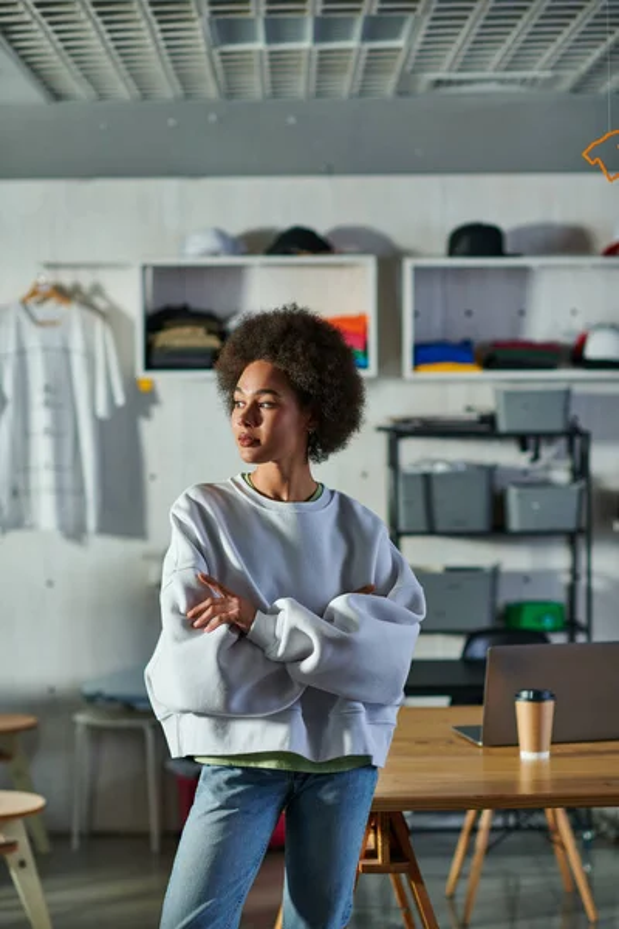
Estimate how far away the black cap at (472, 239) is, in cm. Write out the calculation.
Edge pixels: (447, 240), (504, 240)
Actual size ≈ 23.5 cm
Size in the image = 504 − 447 = 57 px
Focal length ≈ 1320 px
Distance = focal length × actual size / size in the image = 1320 × 23.5 / 57 = 544.2 cm
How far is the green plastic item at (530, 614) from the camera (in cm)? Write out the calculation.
Edge pixels: (502, 616), (566, 616)
Actual size ≈ 26.8 cm
Size in the image = 566 − 502 = 64 px
Distance = focal length × actual size / size in the image = 1320 × 26.8 / 64 = 552.8 cm
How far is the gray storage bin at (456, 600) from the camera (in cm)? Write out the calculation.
Edge pixels: (413, 571), (499, 571)
Actual size ≈ 35.0 cm
Size in the image = 499 − 413 = 86 px
Distance = focal length × actual size / size in the image = 1320 × 35.0 / 86 = 537.2 cm
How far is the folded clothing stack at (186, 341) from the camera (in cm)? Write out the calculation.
Edge pixels: (144, 334), (227, 334)
Actual size ≈ 34.5 cm
Size in the image = 227 − 144 = 83 px
Distance = focal length × actual size / size in the image = 1320 × 34.5 / 83 = 548.7 cm
